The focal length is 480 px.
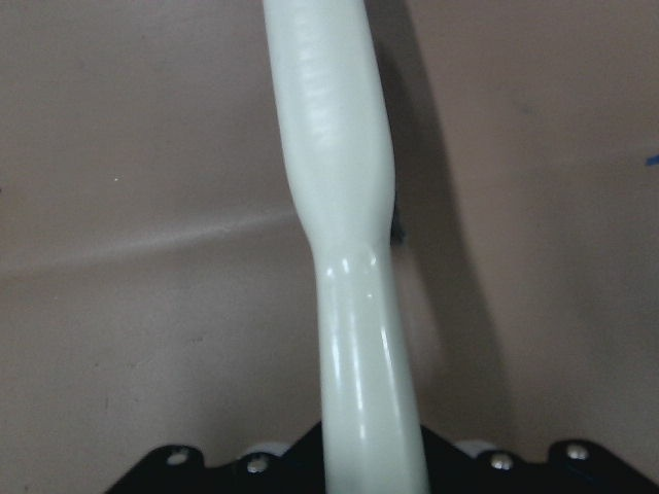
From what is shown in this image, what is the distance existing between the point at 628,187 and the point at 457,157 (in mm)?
84

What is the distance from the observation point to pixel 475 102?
251mm

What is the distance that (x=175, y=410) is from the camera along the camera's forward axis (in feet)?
0.80

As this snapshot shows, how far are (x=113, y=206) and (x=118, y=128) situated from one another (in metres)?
0.05

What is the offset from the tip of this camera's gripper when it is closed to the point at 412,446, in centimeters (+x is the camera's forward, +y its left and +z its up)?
(-4.5, -0.7, 1.0)

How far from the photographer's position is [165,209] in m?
0.26

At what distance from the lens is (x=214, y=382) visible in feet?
0.80

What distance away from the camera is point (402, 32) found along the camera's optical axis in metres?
0.26

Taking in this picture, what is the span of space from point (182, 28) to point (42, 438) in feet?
0.78

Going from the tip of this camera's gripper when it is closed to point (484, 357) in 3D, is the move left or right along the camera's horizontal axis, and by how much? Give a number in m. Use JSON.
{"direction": "right", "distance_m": 0.061}

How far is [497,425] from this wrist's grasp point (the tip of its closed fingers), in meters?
0.10

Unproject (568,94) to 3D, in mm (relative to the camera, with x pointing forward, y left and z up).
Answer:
(246, -122, 80)

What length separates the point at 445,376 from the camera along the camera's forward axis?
230 mm

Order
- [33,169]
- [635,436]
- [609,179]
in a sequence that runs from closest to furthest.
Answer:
[635,436] < [609,179] < [33,169]

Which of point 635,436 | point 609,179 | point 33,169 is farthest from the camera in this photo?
point 33,169

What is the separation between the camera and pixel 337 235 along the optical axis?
5.37 inches

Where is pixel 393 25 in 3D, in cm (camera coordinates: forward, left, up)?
(26.4, -3.4, 12.4)

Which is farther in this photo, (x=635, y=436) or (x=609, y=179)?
(x=609, y=179)

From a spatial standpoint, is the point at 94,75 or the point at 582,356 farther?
the point at 94,75

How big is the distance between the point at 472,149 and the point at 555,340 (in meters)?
0.10

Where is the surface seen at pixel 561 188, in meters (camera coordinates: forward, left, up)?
(0.239, -0.115, 0.030)

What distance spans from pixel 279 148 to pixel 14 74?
17.2cm

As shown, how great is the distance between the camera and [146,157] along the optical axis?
0.27 m

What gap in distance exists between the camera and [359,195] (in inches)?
5.54

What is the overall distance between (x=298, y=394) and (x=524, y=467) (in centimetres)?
14.4

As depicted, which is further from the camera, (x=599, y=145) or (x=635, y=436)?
(x=599, y=145)

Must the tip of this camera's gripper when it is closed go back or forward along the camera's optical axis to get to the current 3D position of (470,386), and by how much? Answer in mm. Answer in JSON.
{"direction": "forward", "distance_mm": 68}
